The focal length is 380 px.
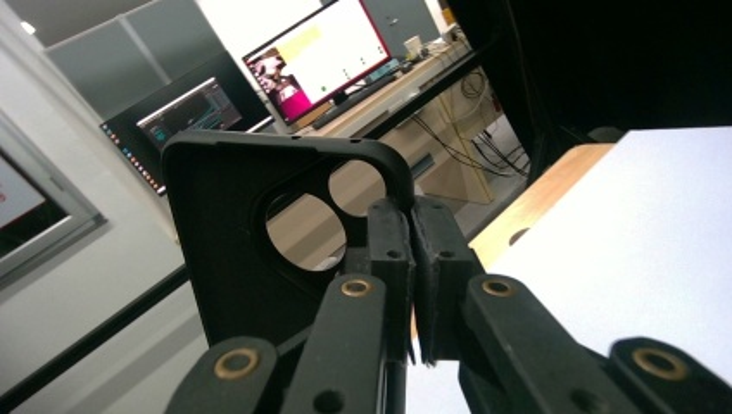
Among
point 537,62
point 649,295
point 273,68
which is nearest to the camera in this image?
point 649,295

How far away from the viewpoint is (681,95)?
4.123 feet

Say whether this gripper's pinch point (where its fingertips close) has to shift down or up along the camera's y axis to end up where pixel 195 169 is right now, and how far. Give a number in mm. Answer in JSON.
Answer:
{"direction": "up", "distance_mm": 19}

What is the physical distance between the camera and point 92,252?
1160mm

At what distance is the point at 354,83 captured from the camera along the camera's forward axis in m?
1.818

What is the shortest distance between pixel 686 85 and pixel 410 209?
156.9 centimetres

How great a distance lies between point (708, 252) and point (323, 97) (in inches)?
64.13

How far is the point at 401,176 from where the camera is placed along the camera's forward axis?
11.7 centimetres

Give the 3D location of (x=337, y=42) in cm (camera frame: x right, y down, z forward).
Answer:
(-13.0, -76.0, 172.8)

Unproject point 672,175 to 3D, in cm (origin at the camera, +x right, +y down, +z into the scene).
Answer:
(38.5, -3.9, 46.4)

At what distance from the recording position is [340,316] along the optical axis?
0.210ft

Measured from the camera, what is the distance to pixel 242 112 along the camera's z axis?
5.507ft

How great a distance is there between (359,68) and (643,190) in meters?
1.523

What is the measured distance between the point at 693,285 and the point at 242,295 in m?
0.400

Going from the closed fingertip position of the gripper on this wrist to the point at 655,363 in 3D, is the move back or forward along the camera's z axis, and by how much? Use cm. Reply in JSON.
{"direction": "back", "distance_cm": 5.8}

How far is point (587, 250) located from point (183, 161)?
45.4 centimetres

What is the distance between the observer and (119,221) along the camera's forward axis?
118.2cm

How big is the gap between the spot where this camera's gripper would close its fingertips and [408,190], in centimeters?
1.4

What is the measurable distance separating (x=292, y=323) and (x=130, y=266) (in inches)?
51.20

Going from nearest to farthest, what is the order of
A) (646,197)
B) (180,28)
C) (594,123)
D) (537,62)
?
1. (646,197)
2. (537,62)
3. (594,123)
4. (180,28)

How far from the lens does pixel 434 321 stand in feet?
0.267

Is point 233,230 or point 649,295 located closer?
point 233,230

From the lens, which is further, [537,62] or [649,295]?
[537,62]

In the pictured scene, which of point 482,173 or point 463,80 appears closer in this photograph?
point 463,80

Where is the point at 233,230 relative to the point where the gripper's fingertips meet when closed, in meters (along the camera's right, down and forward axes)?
(-0.058, 0.002, 0.021)

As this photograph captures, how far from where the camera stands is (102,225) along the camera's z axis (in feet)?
3.818

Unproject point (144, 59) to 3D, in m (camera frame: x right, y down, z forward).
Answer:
(-1.042, -0.690, 1.744)
